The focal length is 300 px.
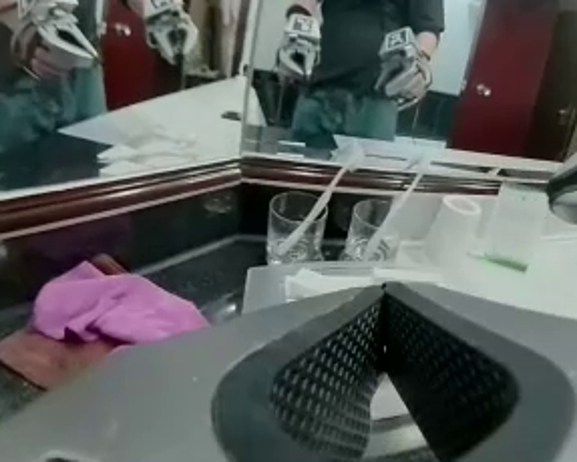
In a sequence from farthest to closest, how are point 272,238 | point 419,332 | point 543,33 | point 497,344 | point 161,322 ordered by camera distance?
point 543,33 → point 272,238 → point 161,322 → point 419,332 → point 497,344

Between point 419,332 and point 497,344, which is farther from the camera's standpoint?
point 419,332

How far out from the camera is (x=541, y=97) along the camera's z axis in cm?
150.1

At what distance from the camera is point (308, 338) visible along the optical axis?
81 mm

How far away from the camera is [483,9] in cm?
113.9

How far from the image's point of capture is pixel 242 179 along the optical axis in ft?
1.425

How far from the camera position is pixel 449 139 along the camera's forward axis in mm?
1619

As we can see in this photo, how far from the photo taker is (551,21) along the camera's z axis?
1.169 m

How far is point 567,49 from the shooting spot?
1.158 meters

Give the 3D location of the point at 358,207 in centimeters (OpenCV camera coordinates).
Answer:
(9.7, -3.0, 42.5)

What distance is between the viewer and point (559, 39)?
119.7 centimetres

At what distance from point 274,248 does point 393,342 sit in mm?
320

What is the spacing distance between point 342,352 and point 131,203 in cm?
33.0

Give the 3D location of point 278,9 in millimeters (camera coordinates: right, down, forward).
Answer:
(-120, -1181, 1389)

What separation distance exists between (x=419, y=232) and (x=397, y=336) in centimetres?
43.1

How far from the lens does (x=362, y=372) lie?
0.100 metres

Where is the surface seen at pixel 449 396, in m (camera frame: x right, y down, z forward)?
(0.040, 0.049, 0.076)

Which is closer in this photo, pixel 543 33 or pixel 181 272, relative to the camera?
pixel 181 272

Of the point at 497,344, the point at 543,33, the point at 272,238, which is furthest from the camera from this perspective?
the point at 543,33

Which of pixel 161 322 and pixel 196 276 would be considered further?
pixel 196 276

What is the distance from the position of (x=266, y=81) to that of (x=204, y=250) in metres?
1.478

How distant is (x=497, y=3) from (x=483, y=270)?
5.656 ft

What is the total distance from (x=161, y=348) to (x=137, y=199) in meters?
0.312
